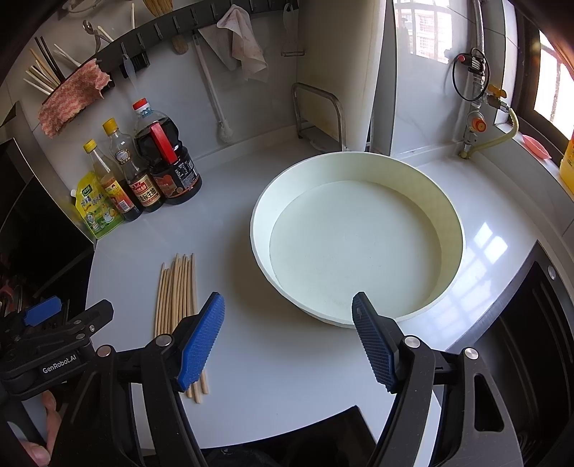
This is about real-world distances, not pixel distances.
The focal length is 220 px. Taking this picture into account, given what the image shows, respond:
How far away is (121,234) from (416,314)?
634mm

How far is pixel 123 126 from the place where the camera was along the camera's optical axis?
0.348 metres

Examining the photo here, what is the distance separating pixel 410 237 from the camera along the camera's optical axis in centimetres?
29.6

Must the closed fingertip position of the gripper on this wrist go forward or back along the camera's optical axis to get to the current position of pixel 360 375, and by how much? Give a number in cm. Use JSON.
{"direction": "forward", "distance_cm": 9.5}

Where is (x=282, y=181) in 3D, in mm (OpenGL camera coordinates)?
(-9, 100, -340)

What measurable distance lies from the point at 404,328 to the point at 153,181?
57.0 centimetres

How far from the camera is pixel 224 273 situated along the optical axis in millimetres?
341

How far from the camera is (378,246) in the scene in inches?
11.69

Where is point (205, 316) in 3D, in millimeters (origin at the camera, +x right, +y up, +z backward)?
(-38, -33, -93)

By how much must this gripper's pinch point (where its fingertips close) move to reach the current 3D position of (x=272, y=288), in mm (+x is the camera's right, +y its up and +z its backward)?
(-23, -26, -185)

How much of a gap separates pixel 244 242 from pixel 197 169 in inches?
11.64

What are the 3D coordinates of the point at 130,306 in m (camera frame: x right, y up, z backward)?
(-0.297, -0.116, -0.327)

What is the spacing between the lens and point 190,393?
0.230 metres

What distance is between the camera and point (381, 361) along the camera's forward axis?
2.85 inches

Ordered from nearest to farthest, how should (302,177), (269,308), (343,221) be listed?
(269,308) → (343,221) → (302,177)

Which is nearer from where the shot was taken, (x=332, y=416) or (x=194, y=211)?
(x=332, y=416)

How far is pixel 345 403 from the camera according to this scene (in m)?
0.206

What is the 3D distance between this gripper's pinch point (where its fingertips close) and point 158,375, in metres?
0.087

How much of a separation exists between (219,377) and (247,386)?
42 mm

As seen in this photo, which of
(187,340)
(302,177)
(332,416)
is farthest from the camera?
(302,177)

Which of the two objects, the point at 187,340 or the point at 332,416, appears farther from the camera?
the point at 332,416

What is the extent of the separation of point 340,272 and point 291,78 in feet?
1.556

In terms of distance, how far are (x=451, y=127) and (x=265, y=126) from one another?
49.2cm

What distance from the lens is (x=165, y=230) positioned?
42.8cm

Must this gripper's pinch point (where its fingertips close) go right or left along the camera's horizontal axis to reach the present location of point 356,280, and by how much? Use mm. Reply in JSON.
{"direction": "right", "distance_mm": 87}

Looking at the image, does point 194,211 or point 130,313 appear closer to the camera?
point 130,313

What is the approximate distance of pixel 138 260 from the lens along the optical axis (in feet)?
1.282
